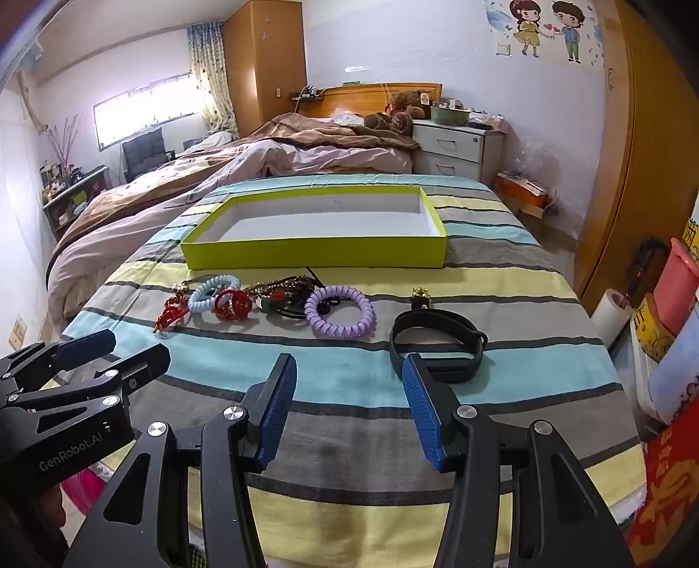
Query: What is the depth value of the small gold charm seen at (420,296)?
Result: 20.4 cm
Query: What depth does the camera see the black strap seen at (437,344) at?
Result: 18.1 cm
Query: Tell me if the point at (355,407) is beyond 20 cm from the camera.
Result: no
